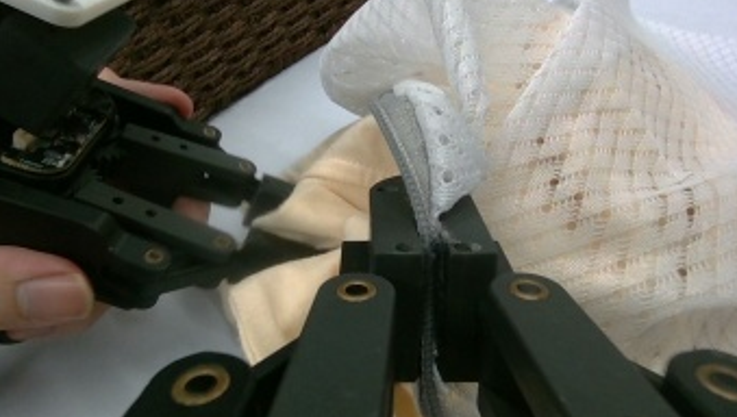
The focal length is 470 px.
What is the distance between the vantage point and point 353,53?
16.4 centimetres

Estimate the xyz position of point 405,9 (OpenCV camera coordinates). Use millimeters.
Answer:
(12, -65, 152)

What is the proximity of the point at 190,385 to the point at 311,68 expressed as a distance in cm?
32.1

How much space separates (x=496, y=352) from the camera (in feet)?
0.245

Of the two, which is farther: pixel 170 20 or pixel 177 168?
pixel 170 20

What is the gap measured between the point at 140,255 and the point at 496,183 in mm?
113

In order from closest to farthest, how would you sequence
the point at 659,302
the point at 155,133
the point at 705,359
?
1. the point at 705,359
2. the point at 659,302
3. the point at 155,133

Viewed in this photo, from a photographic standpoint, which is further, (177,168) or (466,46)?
(177,168)

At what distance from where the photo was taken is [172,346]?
0.710ft

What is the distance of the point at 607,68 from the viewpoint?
164 millimetres

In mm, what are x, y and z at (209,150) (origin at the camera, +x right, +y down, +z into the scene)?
(-63, -23, 192)

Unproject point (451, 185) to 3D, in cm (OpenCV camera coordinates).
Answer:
(1.8, -0.5, 10.1)

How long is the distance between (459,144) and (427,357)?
48mm

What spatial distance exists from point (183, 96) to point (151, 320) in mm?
108

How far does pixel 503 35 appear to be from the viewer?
160 mm

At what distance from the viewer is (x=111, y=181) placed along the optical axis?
0.183 meters

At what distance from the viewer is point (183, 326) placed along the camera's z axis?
223 mm

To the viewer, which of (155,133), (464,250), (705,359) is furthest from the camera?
(155,133)

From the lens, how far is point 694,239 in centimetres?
14.1

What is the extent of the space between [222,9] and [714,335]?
12.27 inches

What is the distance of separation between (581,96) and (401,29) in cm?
6.7

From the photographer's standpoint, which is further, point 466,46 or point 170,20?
point 170,20

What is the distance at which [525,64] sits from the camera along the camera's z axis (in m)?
0.161
